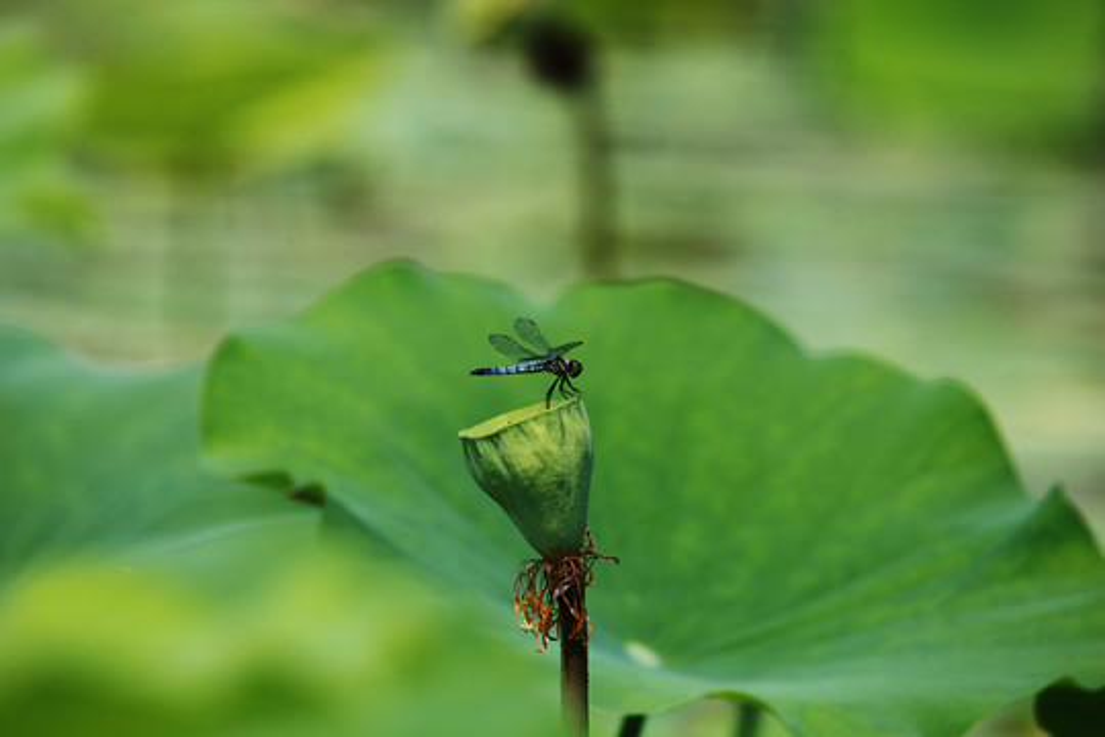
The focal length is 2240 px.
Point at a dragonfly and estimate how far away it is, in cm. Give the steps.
Location: (535, 359)
Opposite edges: (488, 338), (578, 375)
Size in pixels = √((578 − 488)² + (375 − 338)²) = 97 px
Physical size ≈ 3.1 cm
Distance = focal length × physical size ÷ size in pixels = 2240 × 3.1 ÷ 97 = 71.6 cm
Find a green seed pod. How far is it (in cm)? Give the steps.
Location: (537, 471)
Opposite edges: (514, 410), (569, 553)
Size in pixels = √((569 − 514)² + (553 − 410)²) = 153 px
Physical size ≈ 4.2 cm
Distance = focal length × physical size ÷ size in pixels = 2240 × 4.2 ÷ 153 = 61.5 cm
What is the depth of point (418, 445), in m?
0.804
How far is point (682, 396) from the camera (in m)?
0.868
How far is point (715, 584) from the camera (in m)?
0.806
